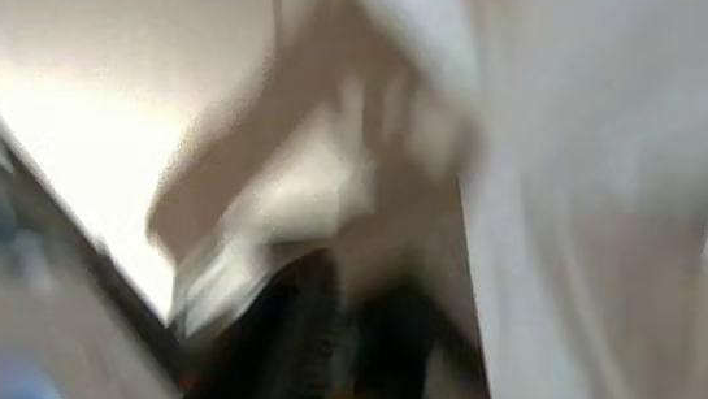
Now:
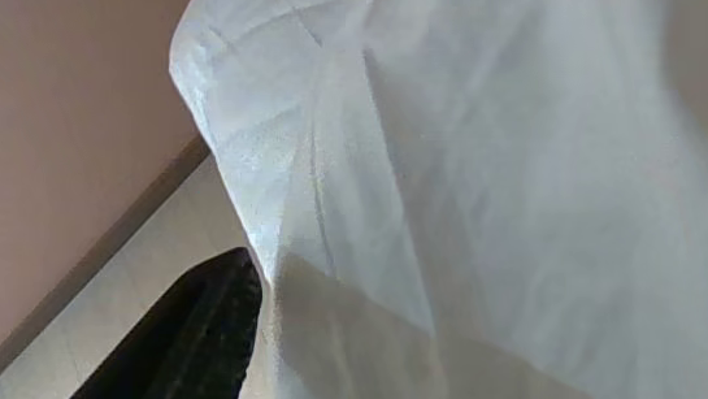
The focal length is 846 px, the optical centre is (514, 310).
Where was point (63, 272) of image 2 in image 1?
out of view
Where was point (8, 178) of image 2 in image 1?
out of view
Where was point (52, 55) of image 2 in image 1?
out of view
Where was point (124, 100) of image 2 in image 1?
out of view
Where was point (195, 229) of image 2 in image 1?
out of view
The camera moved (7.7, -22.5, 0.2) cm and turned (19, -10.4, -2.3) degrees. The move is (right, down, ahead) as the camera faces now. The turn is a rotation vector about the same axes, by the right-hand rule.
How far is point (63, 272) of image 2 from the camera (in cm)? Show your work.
Match in image 1: out of view, so can't triangulate
Estimated depth ≈ 176.1 cm
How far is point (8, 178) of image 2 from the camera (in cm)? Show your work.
Match in image 1: out of view, so can't triangulate
Estimated depth ≈ 158.1 cm
